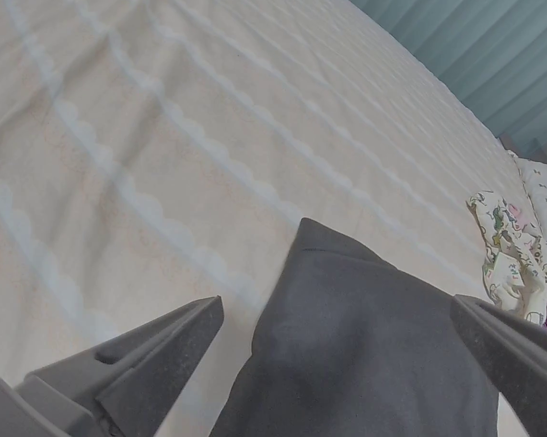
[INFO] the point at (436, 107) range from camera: 0.59 metres
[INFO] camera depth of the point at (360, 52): 0.50 metres
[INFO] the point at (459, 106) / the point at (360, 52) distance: 0.62 metres
